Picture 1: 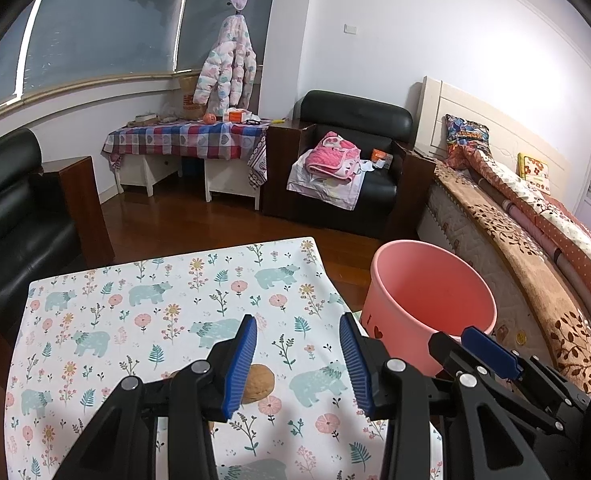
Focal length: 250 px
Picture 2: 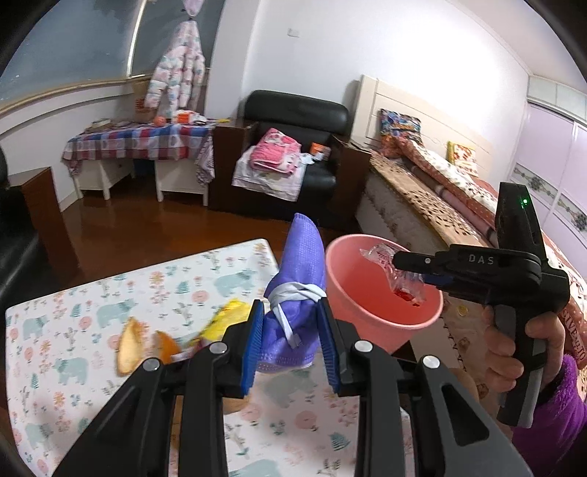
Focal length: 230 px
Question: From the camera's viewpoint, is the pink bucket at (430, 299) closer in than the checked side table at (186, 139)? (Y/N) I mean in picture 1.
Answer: Y.

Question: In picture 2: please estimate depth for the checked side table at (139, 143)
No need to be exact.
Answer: The checked side table at (139, 143) sits 1.1 metres from the camera.

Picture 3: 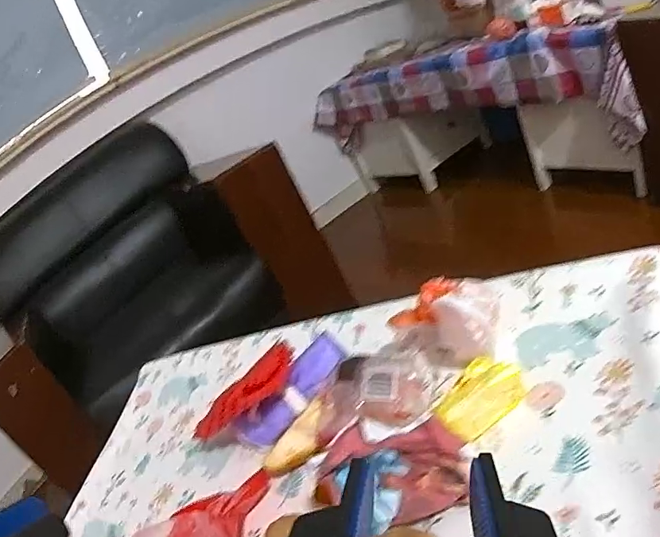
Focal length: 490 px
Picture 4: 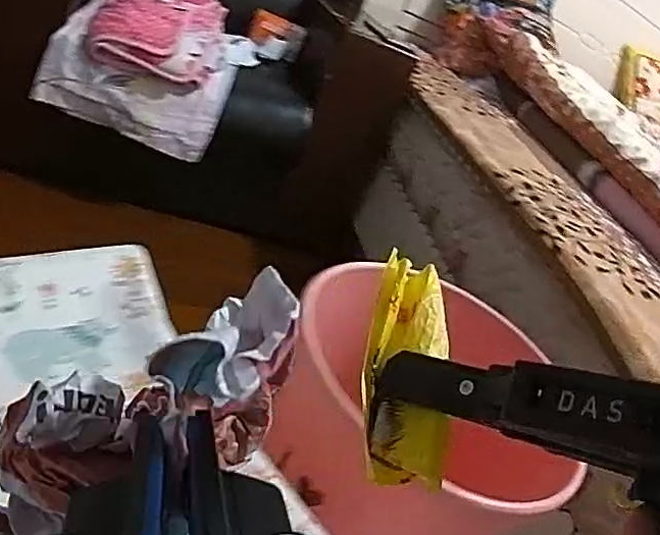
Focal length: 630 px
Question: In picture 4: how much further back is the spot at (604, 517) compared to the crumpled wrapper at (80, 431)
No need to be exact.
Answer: Seen from the camera, the spot at (604, 517) lies further off than the crumpled wrapper at (80, 431) by about 0.5 metres.

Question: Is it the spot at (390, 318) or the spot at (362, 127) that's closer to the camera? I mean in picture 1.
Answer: Comparing the spot at (390, 318) with the spot at (362, 127), the nearer to the camera is the spot at (390, 318).

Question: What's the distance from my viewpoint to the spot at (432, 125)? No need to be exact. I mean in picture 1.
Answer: The spot at (432, 125) is at a depth of 1.5 metres.

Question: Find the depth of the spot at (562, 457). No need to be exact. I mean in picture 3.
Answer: The z-distance from the camera to the spot at (562, 457) is 0.2 metres.

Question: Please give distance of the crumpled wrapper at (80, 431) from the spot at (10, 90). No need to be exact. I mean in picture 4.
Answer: In the real scene, the crumpled wrapper at (80, 431) and the spot at (10, 90) are separated by 1.3 metres, point to point.

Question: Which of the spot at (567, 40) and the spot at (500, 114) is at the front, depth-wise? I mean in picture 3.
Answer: Comparing the spot at (567, 40) with the spot at (500, 114), the nearer to the camera is the spot at (567, 40).

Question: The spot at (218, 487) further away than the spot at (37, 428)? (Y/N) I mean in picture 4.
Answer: N.

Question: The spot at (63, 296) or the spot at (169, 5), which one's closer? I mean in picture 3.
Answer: Of the spot at (169, 5) and the spot at (63, 296), the lower depth value goes to the spot at (63, 296).

